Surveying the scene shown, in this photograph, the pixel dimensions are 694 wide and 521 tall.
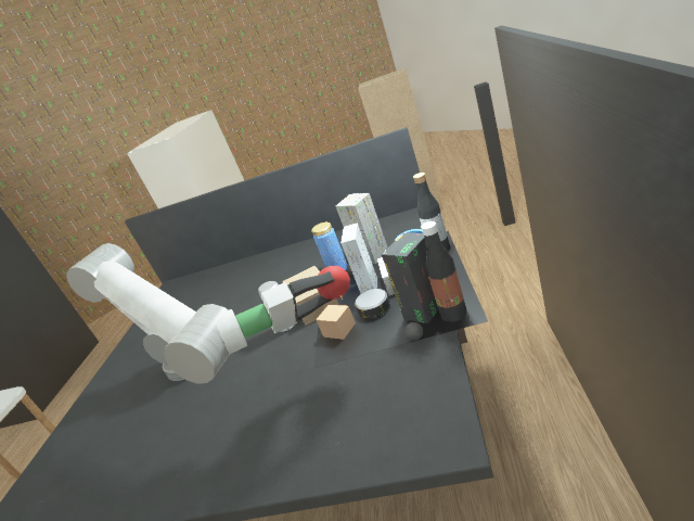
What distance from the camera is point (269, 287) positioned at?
1202 mm

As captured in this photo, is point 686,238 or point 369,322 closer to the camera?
point 686,238

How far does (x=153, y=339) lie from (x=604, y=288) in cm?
105.5

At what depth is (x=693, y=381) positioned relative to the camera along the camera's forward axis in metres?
0.73

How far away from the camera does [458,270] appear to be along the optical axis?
122.4 centimetres

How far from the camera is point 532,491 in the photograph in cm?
132.1

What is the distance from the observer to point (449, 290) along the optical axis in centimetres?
101.6

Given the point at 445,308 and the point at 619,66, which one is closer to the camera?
the point at 619,66

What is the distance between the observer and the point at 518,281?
7.074 ft

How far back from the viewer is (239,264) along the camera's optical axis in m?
1.75

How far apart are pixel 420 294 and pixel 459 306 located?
0.09 m

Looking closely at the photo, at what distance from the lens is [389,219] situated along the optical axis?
1.64 m

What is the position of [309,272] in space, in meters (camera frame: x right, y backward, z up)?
(-0.105, -1.330, -0.035)

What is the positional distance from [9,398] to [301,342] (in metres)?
1.39

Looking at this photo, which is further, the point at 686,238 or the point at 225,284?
the point at 225,284

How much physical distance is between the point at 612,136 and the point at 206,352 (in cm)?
77.5

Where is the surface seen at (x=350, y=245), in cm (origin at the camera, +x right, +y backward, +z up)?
(0.9, -118.1, 3.6)
